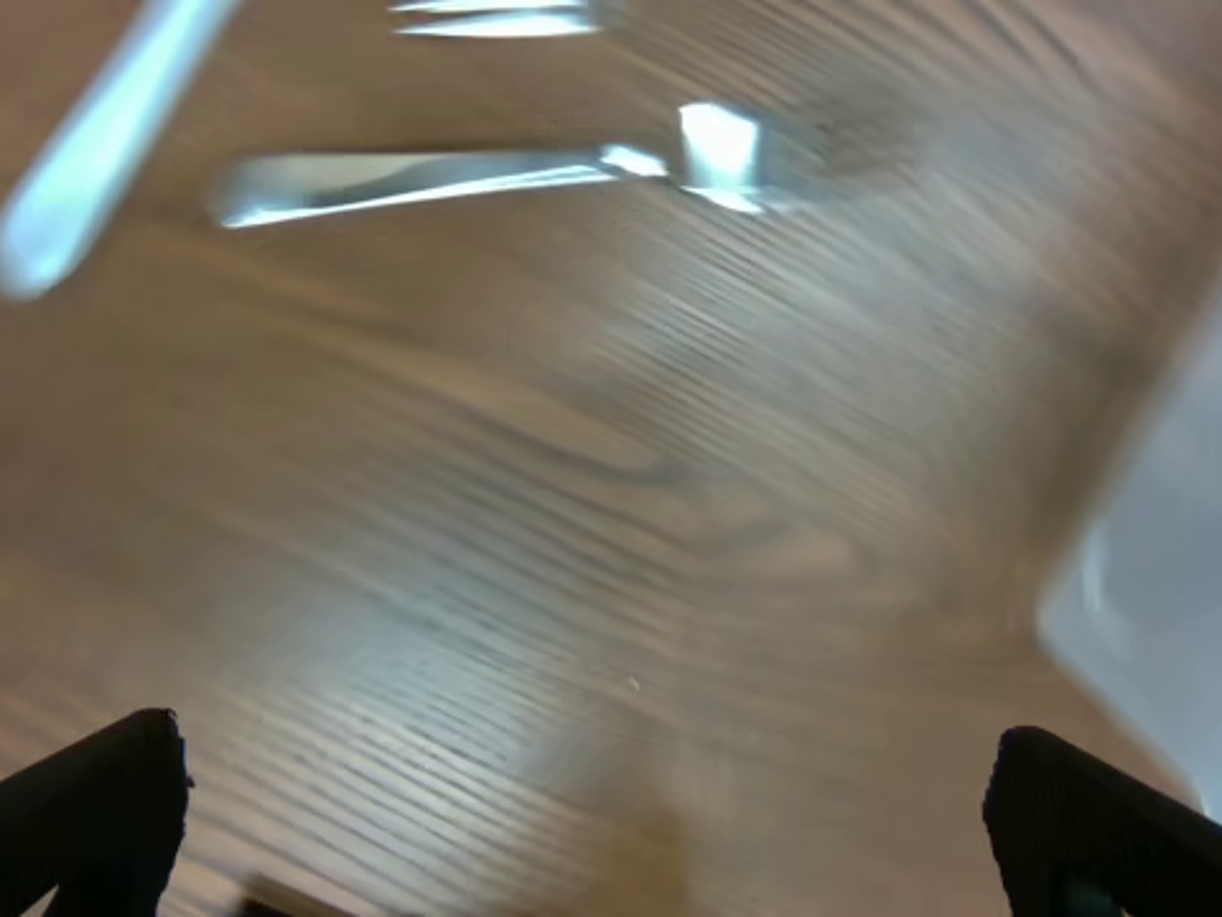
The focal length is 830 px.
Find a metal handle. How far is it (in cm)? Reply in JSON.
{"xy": [273, 189], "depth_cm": 23.3}
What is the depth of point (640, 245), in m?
0.237
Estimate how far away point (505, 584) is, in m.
0.260
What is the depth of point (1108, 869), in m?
0.074
